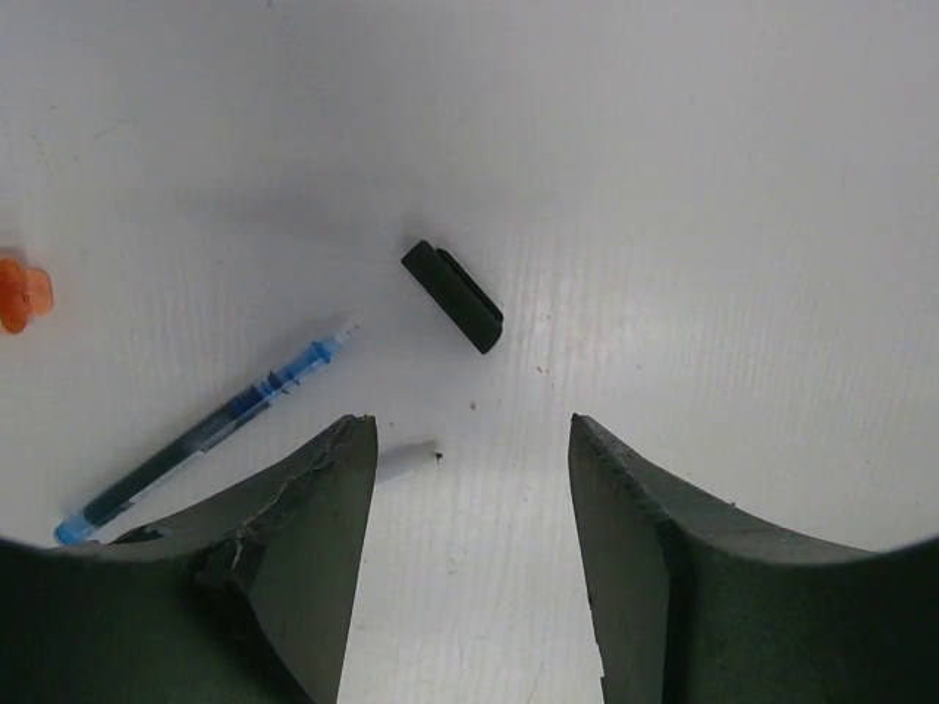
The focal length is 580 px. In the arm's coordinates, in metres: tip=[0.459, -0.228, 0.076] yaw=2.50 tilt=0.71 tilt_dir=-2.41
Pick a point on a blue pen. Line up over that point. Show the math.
Blue pen: pixel (256, 399)
Spot straight below the gripper: (447, 381)
Offset right in the image ≈ -0.063 m
Offset up in the image ≈ -0.004 m
Image right, in the arm's axes = (cos(yaw), sin(yaw)) = (cos(2.50), sin(2.50)) = (-0.801, 0.598)
Image up, in the arm's axes = (-sin(yaw), cos(yaw)) = (-0.598, -0.801)
Move = offset right * image right + offset up * image up = -0.063 * (-0.801, 0.598) + (-0.004) * (-0.598, -0.801) = (0.053, -0.034) m
Goal = tip + move = (0.459, -0.228) + (0.053, -0.034) = (0.512, -0.262) m
Length of the move = sqrt(0.053^2 + (-0.034)^2) = 0.063 m
Lined up to begin with (within 0.02 m)? 0.063 >= 0.02, so no
